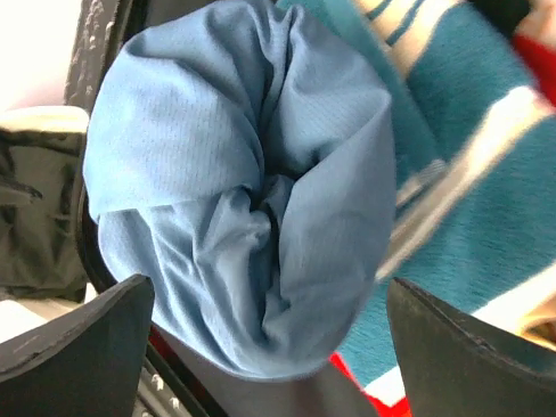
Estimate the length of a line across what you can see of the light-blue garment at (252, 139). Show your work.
True size ≈ 14.0 cm
Endpoints: (185, 342), (297, 7)
Size in the image = √((297 - 185)² + (342 - 7)²) = 353 px
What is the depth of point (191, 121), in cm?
15.7
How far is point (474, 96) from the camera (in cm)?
17.4
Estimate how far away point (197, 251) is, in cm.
15.5
